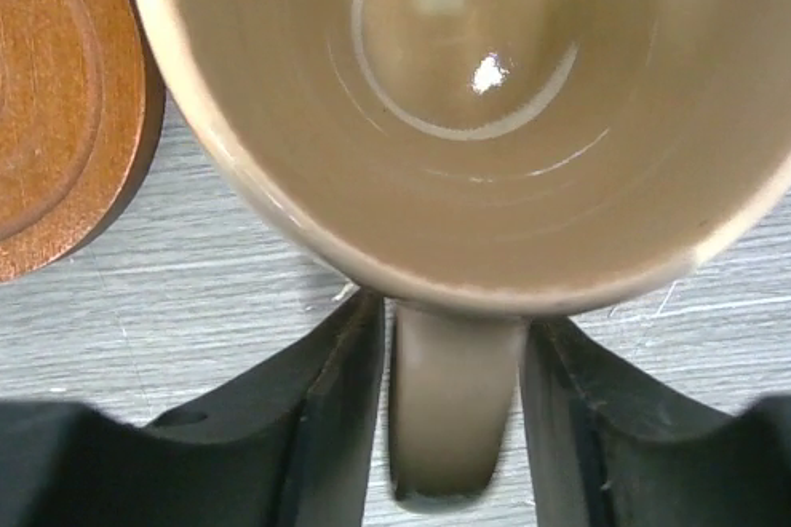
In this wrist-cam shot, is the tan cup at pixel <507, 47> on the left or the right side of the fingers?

Right.

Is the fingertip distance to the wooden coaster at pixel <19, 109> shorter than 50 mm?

Nope.

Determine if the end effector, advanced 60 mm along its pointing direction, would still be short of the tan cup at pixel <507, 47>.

Nope.

